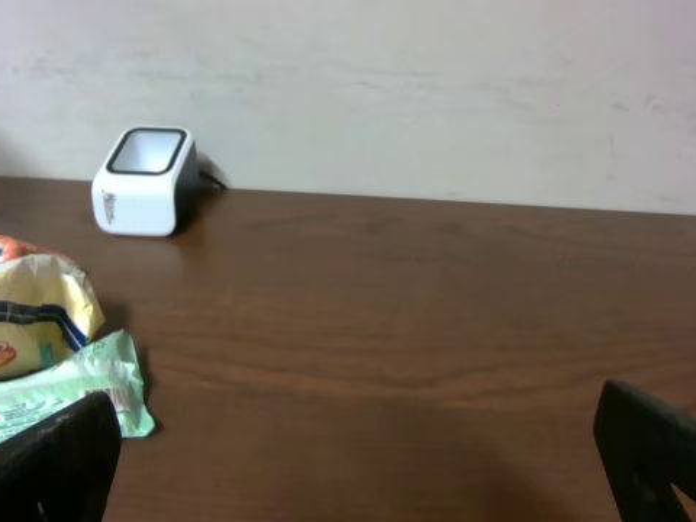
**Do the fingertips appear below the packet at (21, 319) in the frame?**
yes

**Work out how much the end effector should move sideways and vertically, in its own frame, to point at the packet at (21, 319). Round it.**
left: 0.20 meters, then down: 0.08 meters

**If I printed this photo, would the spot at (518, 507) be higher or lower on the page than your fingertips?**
lower

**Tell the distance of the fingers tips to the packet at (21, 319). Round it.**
0.28 meters

